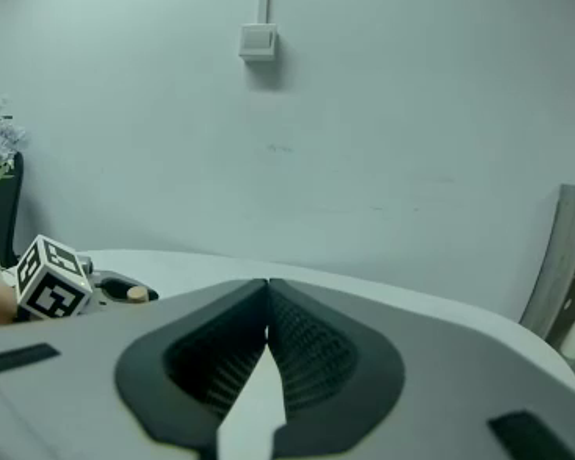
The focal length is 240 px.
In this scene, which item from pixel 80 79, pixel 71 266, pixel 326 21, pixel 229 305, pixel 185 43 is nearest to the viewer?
pixel 229 305

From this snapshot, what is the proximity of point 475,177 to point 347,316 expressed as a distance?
0.692m

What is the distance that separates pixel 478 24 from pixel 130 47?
1036mm

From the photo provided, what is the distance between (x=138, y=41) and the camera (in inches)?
18.92

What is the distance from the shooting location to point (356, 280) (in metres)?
0.607

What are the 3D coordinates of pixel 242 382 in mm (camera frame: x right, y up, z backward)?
(-20, -71, -105)

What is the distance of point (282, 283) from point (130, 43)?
0.830 m

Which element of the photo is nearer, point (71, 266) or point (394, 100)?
point (71, 266)

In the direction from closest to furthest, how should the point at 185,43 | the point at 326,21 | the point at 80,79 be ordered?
the point at 326,21, the point at 185,43, the point at 80,79

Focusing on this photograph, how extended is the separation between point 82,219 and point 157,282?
0.500 meters

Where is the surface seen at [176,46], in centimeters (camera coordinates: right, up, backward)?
(-31.3, 49.3, -48.3)

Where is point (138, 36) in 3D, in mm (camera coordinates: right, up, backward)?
(-453, 552, -475)

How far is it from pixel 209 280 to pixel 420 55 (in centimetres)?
77.1

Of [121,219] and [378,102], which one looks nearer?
[378,102]

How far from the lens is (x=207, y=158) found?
58.9 cm

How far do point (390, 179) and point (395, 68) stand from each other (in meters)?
0.284

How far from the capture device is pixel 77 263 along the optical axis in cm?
25.1

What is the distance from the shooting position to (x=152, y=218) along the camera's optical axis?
66.9cm

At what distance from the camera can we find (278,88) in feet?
1.677

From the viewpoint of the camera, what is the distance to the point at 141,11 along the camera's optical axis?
44.4 centimetres

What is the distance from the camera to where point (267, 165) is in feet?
1.909

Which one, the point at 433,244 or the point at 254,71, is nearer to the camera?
the point at 254,71

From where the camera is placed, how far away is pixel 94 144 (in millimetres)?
606
